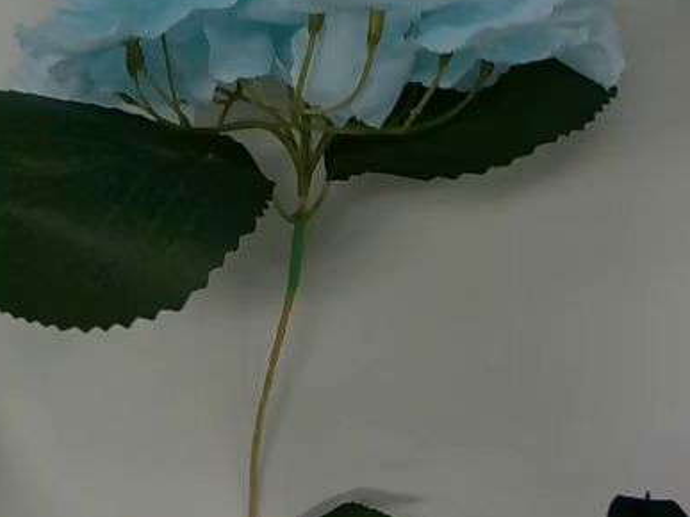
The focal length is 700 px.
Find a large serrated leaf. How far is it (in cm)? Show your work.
Pixel: (521, 111)
Opposite edges: (329, 172), (601, 88)
Apparent size = √((601 - 329)² + (172 - 88)²) = 285 px
Physical size ≈ 9.7 cm
Depth = focal length × physical size / apparent size = 700 × 9.7 / 285 = 23.8 cm
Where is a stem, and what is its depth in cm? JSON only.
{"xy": [298, 230], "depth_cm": 27.2}
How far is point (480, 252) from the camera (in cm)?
27.5
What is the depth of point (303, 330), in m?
0.283
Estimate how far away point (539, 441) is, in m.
0.295
